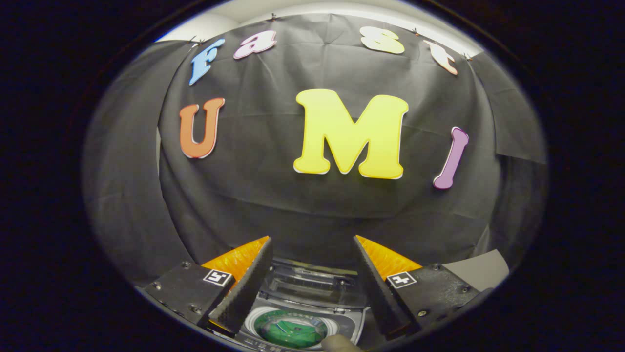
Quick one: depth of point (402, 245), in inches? 21
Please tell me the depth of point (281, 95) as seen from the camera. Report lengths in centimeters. 44
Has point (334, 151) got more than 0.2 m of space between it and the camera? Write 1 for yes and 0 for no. 1
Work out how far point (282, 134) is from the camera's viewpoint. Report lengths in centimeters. 48
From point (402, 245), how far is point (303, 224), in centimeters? 44
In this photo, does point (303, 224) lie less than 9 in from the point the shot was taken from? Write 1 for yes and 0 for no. 0
